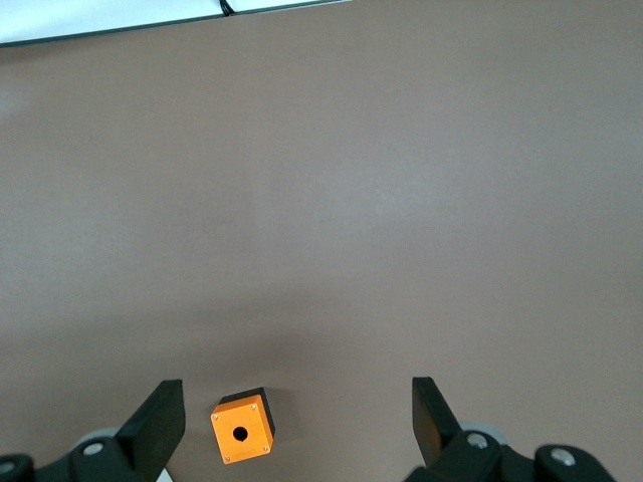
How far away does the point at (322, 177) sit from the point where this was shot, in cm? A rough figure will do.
62 centimetres
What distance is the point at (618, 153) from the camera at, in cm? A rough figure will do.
61 centimetres
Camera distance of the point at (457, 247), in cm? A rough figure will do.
62 centimetres
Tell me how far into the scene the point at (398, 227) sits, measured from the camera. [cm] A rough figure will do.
62 centimetres
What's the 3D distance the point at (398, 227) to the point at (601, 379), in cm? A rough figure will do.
41 centimetres
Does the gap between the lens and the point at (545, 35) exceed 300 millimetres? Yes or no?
yes
